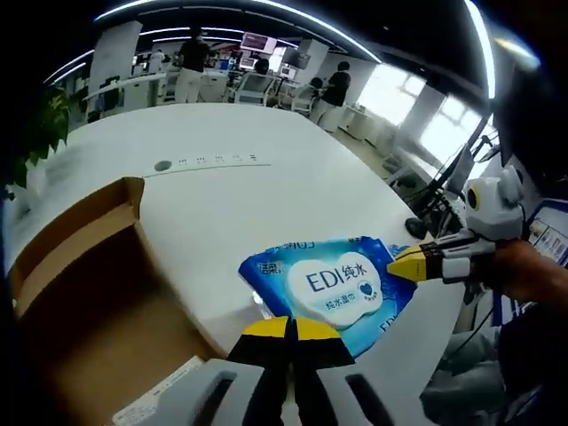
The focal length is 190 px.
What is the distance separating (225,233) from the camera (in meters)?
0.257

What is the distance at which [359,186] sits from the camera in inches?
20.06

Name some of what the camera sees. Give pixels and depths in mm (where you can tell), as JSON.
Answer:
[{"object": "box", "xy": [84, 293]}, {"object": "wipes pack", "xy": [336, 285], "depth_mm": 158}, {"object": "white bench", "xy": [267, 191], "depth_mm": 351}]

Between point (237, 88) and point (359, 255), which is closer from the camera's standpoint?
point (359, 255)

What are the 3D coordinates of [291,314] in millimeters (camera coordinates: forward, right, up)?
(123, -1, -59)

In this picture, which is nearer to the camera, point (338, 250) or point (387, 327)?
point (387, 327)

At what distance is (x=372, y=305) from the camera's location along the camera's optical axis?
0.505 feet

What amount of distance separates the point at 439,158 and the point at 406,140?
2.788 ft

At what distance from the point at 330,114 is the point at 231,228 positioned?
3.386 m

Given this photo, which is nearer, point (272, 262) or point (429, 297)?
point (272, 262)

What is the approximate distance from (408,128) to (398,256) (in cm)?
434.5

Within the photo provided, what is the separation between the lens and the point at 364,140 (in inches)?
154.60

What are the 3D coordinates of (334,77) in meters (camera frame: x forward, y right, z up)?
(2.060, 0.624, 2.322)

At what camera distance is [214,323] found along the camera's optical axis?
17.5 cm

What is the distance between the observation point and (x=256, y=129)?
0.552m

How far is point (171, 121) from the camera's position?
446mm

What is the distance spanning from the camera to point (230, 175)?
34.6 cm

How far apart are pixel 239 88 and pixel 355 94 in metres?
3.420
